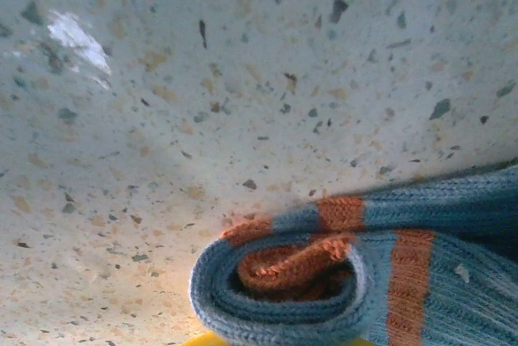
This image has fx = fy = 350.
Scanning the image column by column from left to right, which do you reach first, the roll at pixel (284, 292) or the grey-blue sock at pixel (452, 265)?
[1] the roll
[2] the grey-blue sock
1
With respect to the grey-blue sock at pixel (452, 265), does a leftward slide of the gripper in the camera image move it away from it or toward it?
[1] away from it
[2] toward it
1
